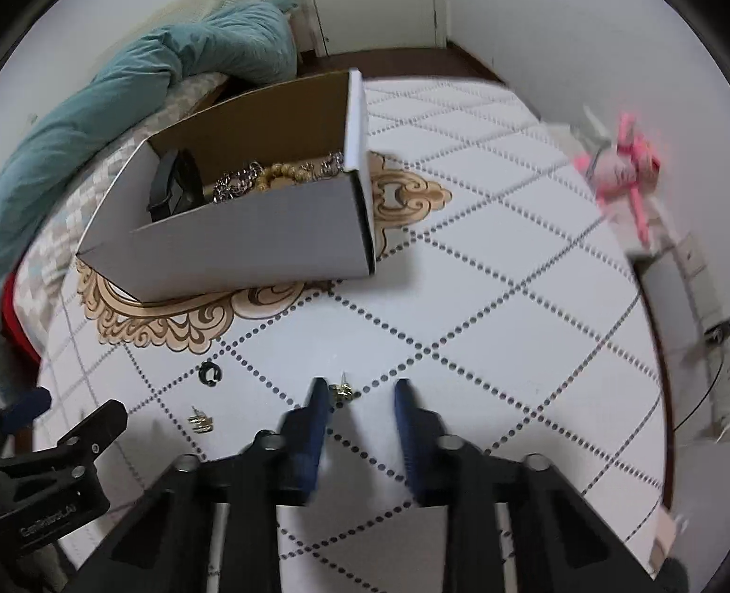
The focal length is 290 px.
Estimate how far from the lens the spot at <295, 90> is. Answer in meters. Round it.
0.16 m
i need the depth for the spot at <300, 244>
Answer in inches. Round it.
5 in
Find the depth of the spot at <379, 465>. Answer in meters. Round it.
0.11 m
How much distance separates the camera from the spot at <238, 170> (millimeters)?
211 mm
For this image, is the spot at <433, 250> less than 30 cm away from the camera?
Yes
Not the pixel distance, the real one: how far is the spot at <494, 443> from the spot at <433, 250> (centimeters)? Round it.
11 cm
